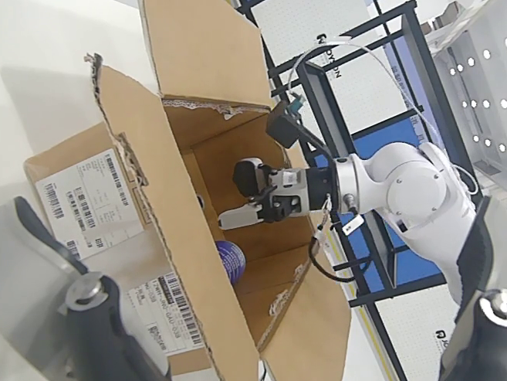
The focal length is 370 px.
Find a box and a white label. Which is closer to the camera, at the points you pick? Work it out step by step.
Box: pixel (197, 47), depth ≈ 36.4 cm
White label: pixel (88, 203), depth ≈ 31.7 cm
Depths: 31.7 < 36.4
Closer to the camera: white label
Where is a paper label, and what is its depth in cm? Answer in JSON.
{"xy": [153, 307], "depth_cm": 30.3}
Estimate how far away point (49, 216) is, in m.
0.328
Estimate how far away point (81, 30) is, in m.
0.470
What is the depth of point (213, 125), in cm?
51.2
